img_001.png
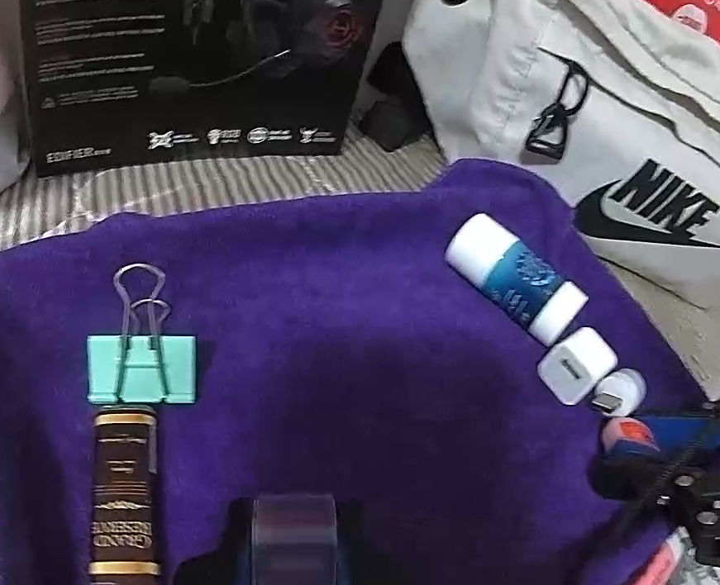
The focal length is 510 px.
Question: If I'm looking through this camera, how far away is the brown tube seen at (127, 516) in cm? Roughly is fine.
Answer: 14

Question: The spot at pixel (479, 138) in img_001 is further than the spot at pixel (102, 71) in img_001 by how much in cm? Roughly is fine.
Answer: 9

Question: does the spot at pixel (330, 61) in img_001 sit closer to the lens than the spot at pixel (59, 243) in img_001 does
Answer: No.

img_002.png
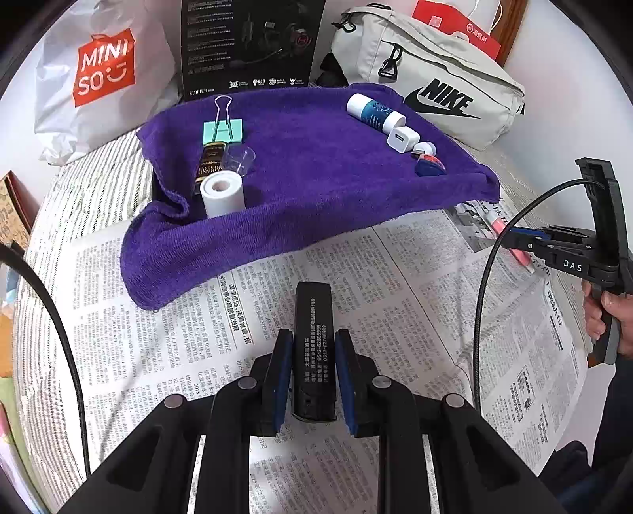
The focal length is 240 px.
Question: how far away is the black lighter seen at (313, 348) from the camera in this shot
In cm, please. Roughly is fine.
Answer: 11

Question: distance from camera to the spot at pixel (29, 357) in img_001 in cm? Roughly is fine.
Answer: 17

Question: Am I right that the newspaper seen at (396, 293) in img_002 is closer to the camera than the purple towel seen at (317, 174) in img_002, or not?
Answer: Yes.

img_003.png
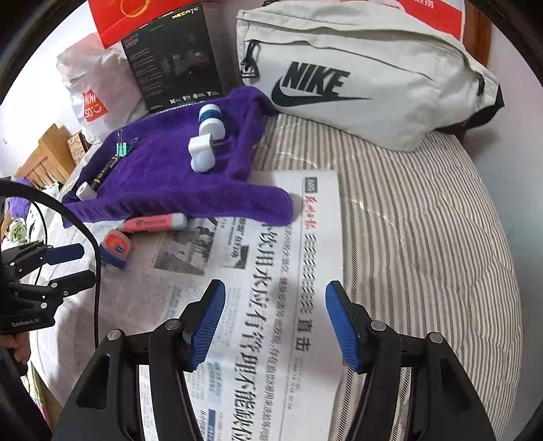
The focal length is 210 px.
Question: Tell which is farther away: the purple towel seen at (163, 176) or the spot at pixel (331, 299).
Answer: purple towel seen at (163, 176)

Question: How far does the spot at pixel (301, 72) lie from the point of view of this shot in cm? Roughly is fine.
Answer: 21

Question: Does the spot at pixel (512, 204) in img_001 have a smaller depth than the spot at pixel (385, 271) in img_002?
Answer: No.

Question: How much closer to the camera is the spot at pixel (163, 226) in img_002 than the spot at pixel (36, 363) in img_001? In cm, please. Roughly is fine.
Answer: 5

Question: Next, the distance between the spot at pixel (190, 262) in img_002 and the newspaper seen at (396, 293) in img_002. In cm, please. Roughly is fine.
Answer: 14

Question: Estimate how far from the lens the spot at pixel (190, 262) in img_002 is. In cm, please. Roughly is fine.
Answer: 13

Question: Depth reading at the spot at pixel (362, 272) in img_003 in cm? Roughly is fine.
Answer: 16

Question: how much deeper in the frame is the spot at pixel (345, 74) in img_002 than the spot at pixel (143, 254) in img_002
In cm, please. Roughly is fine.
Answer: 22

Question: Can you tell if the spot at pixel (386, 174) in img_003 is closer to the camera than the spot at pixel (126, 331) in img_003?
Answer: No.

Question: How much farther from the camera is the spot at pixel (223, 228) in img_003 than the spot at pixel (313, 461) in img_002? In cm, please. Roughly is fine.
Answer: 9

